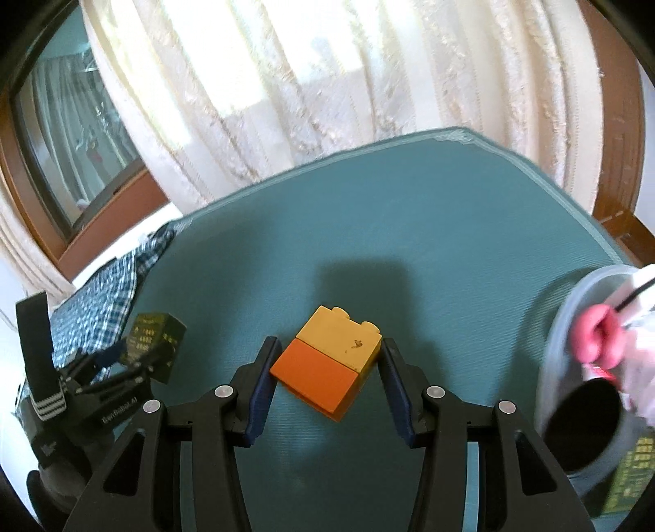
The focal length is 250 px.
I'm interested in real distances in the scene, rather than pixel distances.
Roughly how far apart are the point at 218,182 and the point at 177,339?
0.441 m

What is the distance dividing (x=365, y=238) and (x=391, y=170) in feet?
0.585

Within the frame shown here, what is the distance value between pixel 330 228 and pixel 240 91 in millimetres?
368

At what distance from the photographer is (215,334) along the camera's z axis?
253 mm

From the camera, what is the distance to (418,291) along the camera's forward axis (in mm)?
211

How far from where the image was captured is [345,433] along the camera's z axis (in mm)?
151

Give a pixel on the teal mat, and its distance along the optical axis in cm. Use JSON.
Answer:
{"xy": [409, 229], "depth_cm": 26.7}

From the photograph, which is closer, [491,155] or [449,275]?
[449,275]

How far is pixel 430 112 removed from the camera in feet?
1.444

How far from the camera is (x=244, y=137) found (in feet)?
1.509

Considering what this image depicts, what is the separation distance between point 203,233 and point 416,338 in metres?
0.440

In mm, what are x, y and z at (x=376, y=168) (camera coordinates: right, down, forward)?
(82, -188, 400)

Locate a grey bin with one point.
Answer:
(573, 368)

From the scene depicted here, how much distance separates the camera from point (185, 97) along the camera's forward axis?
35.5cm

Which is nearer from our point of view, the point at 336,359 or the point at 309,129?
the point at 336,359

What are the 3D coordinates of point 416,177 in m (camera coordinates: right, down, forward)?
(0.131, -0.149, 0.340)

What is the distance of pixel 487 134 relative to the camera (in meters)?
0.439

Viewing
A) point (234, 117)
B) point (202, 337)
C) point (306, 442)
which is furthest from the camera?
point (234, 117)

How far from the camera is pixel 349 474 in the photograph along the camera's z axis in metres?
0.129
